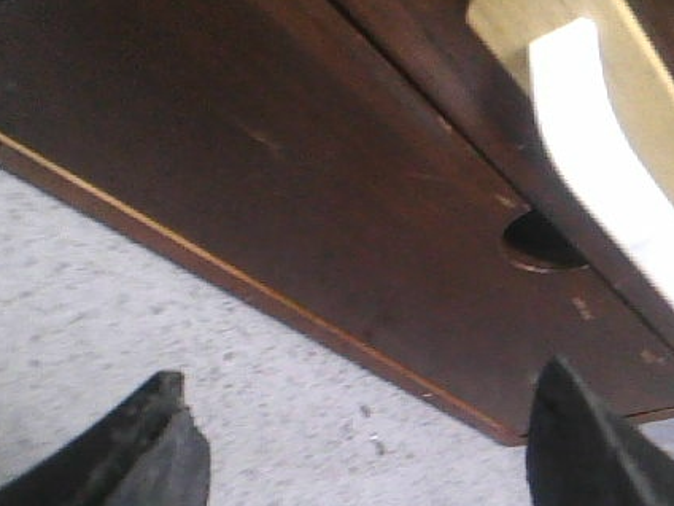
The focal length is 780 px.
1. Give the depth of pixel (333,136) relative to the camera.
~20.6 cm
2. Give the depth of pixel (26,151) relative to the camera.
~22.0 cm
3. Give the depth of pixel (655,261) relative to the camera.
~18.7 cm
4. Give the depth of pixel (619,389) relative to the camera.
~33.0 cm
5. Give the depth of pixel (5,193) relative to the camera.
~22.7 cm
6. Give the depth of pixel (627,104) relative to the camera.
~18.0 cm
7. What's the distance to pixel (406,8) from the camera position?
~17.0 cm
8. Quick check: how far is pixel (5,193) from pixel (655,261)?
~17.7 cm
